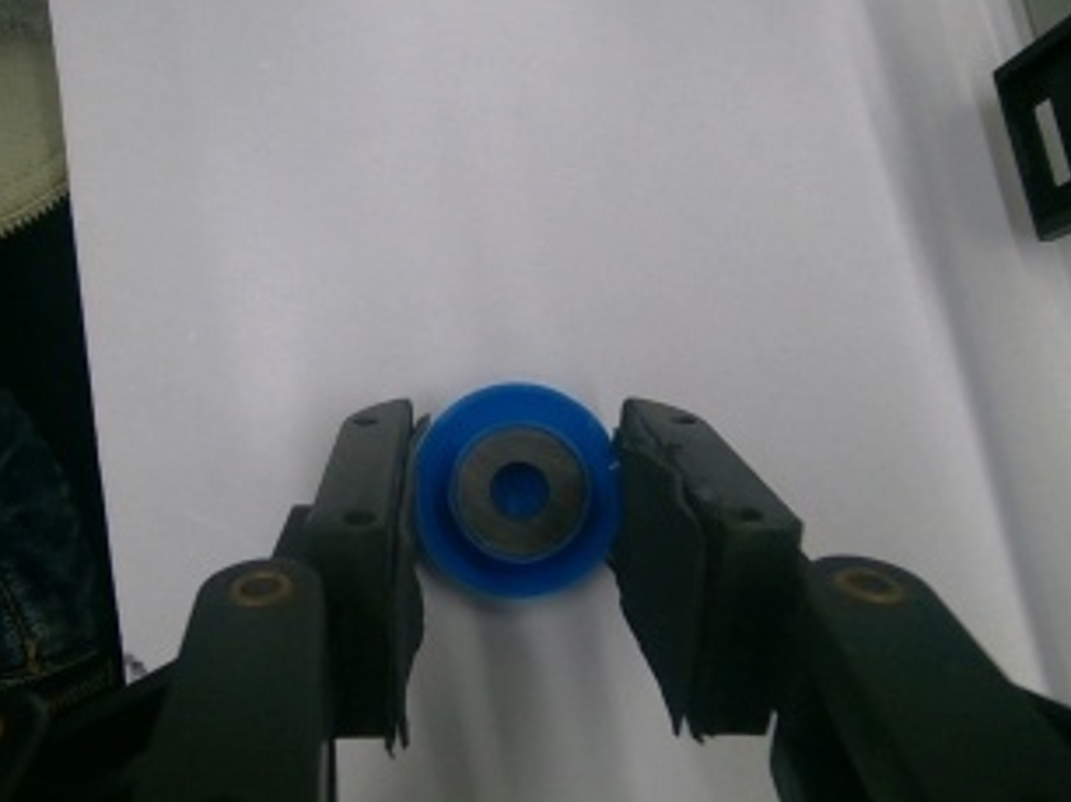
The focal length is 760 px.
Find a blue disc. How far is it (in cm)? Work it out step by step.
Location: (516, 460)
Edge pixels: (518, 386), (518, 597)
Span in the image = 597 − 386 = 211 px
True span ≈ 2.5 cm
Distance from the camera = focal length × true span / span in the image = 760 × 2.5 / 211 = 9.0 cm
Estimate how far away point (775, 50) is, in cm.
12.0
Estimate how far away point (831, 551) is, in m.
0.11
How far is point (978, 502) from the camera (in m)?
0.11
